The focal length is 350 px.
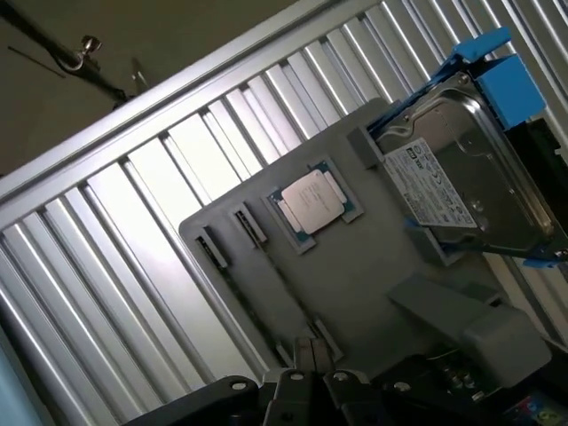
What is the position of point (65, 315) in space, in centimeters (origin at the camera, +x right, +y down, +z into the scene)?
(-18.3, 8.2, 29.0)

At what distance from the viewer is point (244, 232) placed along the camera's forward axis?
270 mm

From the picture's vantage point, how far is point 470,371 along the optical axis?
237 mm

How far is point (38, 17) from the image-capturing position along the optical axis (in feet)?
3.726

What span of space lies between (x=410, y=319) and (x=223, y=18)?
3.786ft

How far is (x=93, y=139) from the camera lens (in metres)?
0.290

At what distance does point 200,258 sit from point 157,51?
3.502 feet

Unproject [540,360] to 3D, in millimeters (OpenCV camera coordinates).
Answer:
(120, 67, 161)

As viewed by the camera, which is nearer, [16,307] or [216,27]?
[16,307]

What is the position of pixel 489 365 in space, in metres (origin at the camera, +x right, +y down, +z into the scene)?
(0.097, 0.069, 0.162)

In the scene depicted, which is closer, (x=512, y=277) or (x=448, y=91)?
(x=448, y=91)

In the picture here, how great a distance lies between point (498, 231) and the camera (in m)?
0.186

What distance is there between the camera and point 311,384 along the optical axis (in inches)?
4.17

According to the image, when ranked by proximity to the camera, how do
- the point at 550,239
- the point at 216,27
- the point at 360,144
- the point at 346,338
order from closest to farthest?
the point at 550,239 → the point at 360,144 → the point at 346,338 → the point at 216,27

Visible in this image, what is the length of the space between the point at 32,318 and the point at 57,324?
2.0 centimetres

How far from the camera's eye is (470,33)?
12.26 inches

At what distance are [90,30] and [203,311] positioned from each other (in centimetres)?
122.4

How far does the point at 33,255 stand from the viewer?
288mm

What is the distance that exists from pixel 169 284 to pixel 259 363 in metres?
0.103

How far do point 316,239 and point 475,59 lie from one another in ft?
0.594

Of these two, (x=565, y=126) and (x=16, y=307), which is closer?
(x=16, y=307)

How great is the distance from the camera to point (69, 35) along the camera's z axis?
1.133 m

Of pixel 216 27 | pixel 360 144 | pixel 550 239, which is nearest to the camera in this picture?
pixel 550 239
